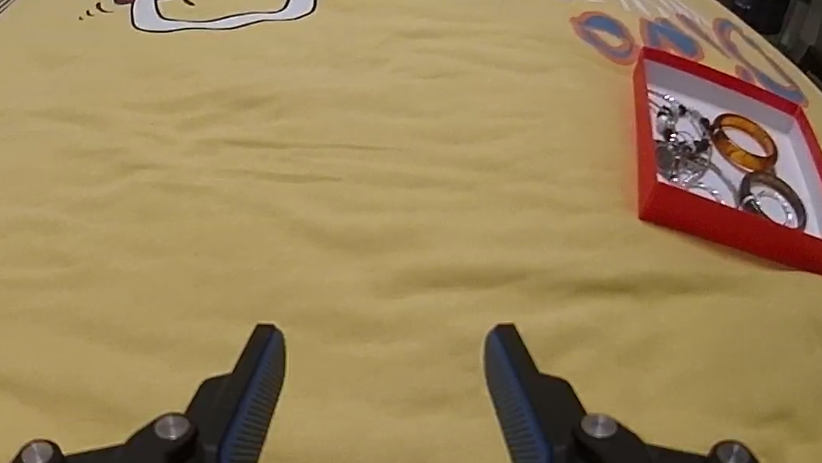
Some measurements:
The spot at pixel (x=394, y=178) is 0.00 m above the bed.
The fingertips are 0.11 m off the bed.
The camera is 0.23 m above the bed.
